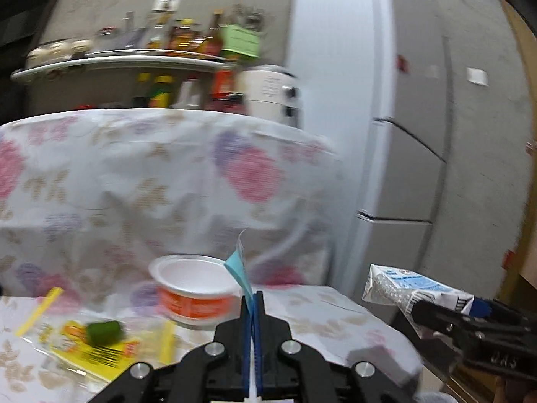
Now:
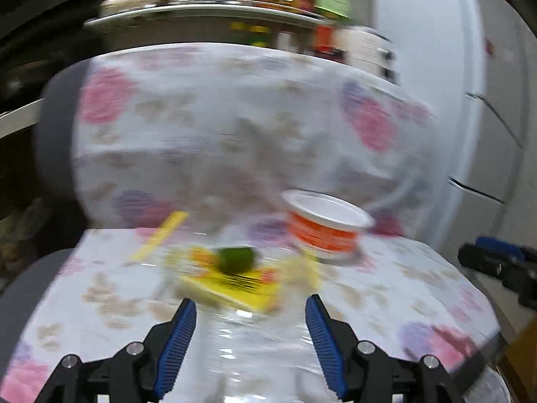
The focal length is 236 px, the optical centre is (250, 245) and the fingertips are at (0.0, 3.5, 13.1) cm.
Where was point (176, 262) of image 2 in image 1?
[50, 338]
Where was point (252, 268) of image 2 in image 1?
[119, 340]
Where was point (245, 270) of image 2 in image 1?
[112, 342]
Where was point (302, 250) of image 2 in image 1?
[171, 319]
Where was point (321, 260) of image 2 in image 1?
[192, 326]
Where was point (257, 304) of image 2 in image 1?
[112, 377]
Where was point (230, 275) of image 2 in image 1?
[98, 347]
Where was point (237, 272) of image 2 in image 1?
[105, 344]
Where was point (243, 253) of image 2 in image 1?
[109, 327]
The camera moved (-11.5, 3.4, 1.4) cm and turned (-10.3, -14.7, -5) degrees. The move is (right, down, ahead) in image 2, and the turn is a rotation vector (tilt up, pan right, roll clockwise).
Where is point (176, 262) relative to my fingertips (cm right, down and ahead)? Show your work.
Same point in image 1: (50, 338)
Lens distortion: too large to triangulate
Depth ~ 25.9 cm
Right of the camera ~ -8.4 cm
Down from the camera ~ 2.0 cm
From the fingertips = (right, down, depth) - fingertips = (-8.4, 2.0, 25.9) - (0.0, 3.5, 13.1) = (-8.4, -1.5, 12.8) cm
Would closing now pinch that exact spot? no
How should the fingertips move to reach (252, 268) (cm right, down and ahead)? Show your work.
Same point in image 1: (119, 340)
Lens distortion: too large to triangulate
Depth ~ 30.8 cm
Right of the camera = (x - centre x) * depth / focal length = (252 - 250) * 30.8 / 236 = 0.3 cm
Down from the camera = (y - centre y) * depth / focal length = (268 - 245) * 30.8 / 236 = 3.0 cm
From the fingertips = (right, down, depth) - fingertips = (0.3, 3.0, 30.8) - (0.0, 3.5, 13.1) = (0.3, -0.5, 17.7) cm
Would closing now pinch that exact spot? no
